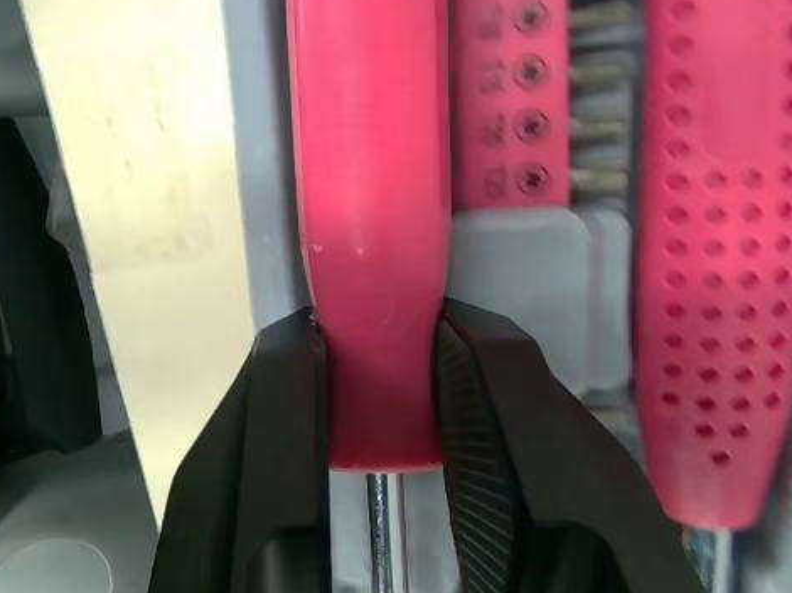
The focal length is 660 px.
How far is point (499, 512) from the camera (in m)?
0.063
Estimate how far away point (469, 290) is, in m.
0.105
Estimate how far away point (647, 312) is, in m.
0.101
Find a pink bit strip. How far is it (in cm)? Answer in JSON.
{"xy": [508, 39], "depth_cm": 9.7}
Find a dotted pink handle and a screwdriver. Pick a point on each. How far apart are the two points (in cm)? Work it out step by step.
Dotted pink handle: at (718, 194), depth ≈ 9.4 cm
Screwdriver: at (368, 142), depth ≈ 8.0 cm
Offset across the image ≈ 5.2 cm
Depth offset = 9.4 - 8.0 = 1.4 cm
Total distance = √(offset across the image² + depth offset²) = √(5.2² + 1.4²) = 5.4 cm
